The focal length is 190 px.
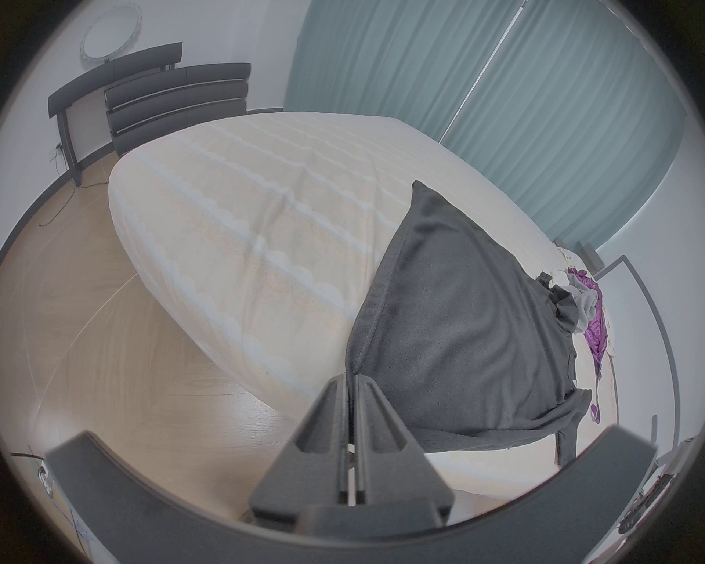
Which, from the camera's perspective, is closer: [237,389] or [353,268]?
[353,268]

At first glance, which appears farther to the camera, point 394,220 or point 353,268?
point 394,220

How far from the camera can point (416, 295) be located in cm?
19.2

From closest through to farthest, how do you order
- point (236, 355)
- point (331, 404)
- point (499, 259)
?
point (331, 404) → point (236, 355) → point (499, 259)

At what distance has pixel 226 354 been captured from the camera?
0.14m

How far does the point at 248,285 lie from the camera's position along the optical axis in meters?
0.15

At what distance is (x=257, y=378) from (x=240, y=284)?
3.16 inches

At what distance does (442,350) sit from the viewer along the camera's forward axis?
0.539 ft

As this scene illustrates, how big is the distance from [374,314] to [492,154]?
1691 millimetres

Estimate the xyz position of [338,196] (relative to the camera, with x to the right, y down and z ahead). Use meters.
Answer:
(-0.019, -0.121, 0.257)

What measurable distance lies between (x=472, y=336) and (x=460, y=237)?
183 millimetres

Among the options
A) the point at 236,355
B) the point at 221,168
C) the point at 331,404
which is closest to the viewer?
the point at 331,404

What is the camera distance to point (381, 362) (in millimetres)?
145

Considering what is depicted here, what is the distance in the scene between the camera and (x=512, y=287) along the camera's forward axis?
0.940 ft

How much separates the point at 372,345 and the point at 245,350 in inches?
4.02

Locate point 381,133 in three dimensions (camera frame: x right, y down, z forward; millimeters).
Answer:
(110, -553, 594)

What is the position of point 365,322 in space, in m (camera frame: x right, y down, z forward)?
(0.011, 0.033, 0.152)

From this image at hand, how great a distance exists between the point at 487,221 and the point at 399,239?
396 millimetres

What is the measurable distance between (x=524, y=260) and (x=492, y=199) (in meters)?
0.38

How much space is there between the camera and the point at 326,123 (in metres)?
0.46

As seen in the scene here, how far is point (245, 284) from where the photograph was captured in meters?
0.15

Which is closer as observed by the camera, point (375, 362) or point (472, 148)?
point (375, 362)

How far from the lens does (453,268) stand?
0.780 feet
